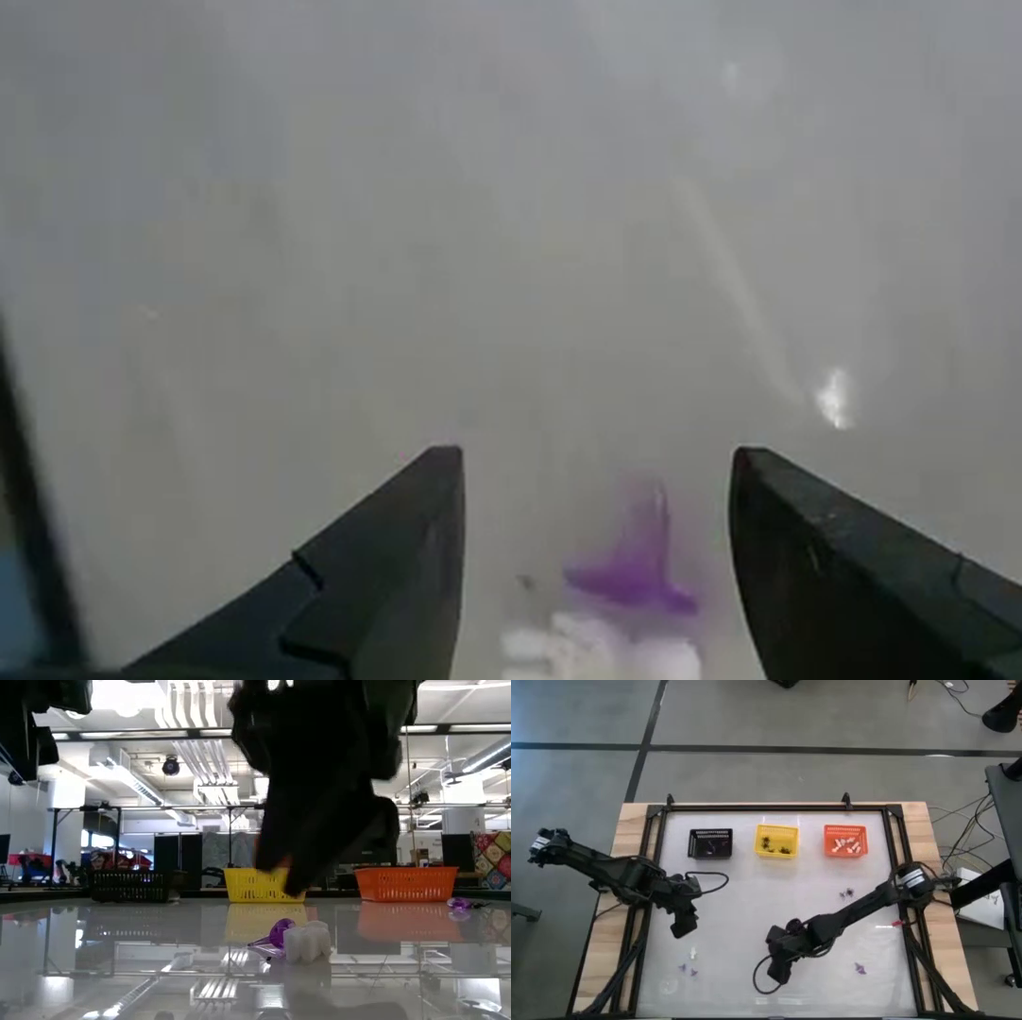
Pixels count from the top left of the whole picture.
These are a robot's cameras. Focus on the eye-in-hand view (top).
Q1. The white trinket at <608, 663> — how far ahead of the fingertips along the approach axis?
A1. 0.9 in

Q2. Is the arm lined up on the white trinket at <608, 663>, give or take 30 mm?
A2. no

